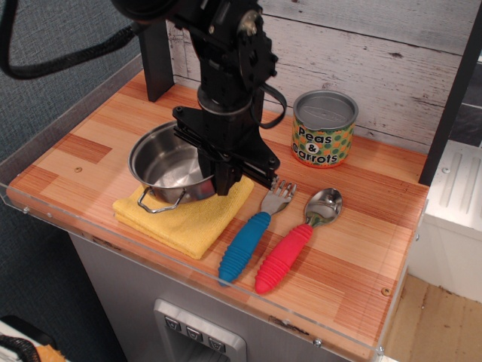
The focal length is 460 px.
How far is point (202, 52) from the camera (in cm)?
30.6
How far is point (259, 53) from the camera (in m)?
0.294
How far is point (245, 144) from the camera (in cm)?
36.4
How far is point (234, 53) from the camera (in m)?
0.307
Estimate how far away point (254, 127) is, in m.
0.375
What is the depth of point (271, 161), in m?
0.355
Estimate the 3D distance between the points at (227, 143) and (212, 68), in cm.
6.8
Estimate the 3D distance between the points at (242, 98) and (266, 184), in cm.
7.9
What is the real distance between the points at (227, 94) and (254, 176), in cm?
8.6
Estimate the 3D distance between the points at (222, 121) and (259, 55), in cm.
6.2
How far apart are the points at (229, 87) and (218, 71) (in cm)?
1.3
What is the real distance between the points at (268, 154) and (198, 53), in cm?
9.6
